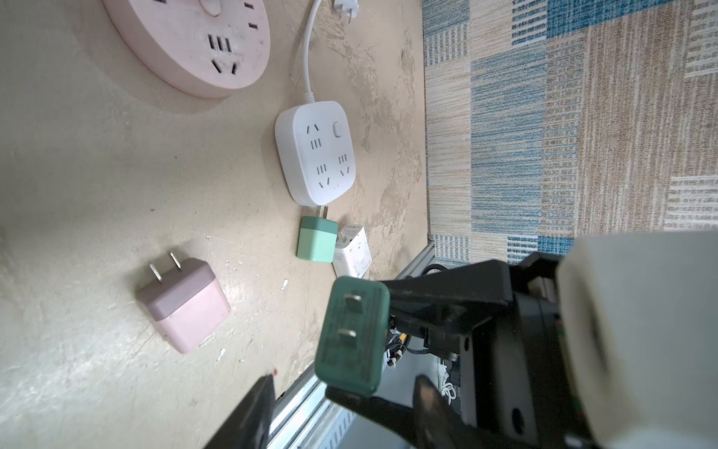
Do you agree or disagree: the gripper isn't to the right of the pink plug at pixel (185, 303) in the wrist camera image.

disagree

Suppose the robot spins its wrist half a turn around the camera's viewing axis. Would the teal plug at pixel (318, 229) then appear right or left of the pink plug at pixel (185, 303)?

left

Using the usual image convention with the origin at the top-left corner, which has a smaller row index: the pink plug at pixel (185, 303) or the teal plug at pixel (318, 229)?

the teal plug

